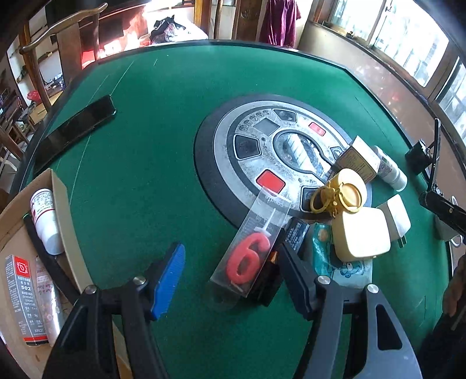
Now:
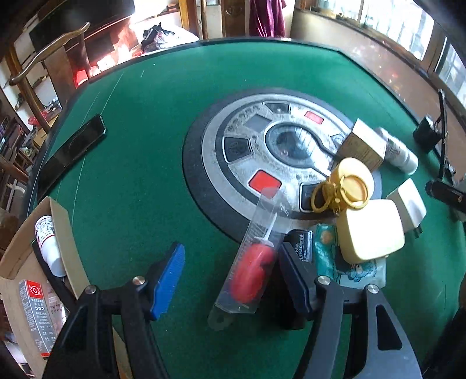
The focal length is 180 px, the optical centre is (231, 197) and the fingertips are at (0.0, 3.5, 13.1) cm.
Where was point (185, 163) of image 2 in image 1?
[196, 154]
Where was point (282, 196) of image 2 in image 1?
[285, 195]
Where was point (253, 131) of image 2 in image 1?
[262, 133]
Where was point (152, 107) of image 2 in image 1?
[163, 98]
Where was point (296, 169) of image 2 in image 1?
[298, 173]
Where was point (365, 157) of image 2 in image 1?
[360, 170]
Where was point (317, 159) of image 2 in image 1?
[317, 167]
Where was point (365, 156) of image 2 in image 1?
[361, 169]
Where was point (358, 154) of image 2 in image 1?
[355, 166]
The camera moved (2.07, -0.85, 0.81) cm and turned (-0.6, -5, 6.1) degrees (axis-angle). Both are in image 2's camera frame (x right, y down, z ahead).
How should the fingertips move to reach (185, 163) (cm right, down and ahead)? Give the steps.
Same point in image 1: (196, 154)
Lens distortion: small
Corrected for the turn = (196, 154) rotated by (0.6, 5, -6.1) degrees = (208, 156)
Shift in x = 208 - 185 = 23 px
Pixels from centre = 208 - 231 = -23 px
Depth = (focal length * move right - pixels from centre * move ahead) / shift = (180 * 2.07 - (-23) * 0.81) / 23 = (372.6 - (-18.63)) / 23 = 391.23 / 23 = 17.0 cm
Right of the camera ≈ -4.5 cm
Down from the camera ≈ -3.4 cm
From the fingertips = (right, down, depth) - fingertips = (-4.5, -3.4, 17.0) - (0.0, 3.5, 13.1) = (-4.5, -6.9, 3.9) cm
Between the fingers? no
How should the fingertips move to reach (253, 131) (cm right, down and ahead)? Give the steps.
Same point in image 1: (262, 133)
Lens distortion: small
Corrected for the turn = (262, 133) rotated by (0.6, 5, -6.1) degrees = (271, 126)
Shift in x = 271 - 253 = 18 px
Pixels from centre = 271 - 231 = 40 px
Depth = (focal length * move right - pixels from centre * move ahead) / shift = (180 * 2.07 - 40 * 0.81) / 18 = (372.6 - 32.4) / 18 = 340.2 / 18 = 18.9 cm
Right of the camera ≈ 2.5 cm
Down from the camera ≈ -7.3 cm
From the fingertips = (right, down, depth) - fingertips = (2.5, -7.3, 18.9) - (0.0, 3.5, 13.1) = (2.5, -10.8, 5.8) cm
Between the fingers? no
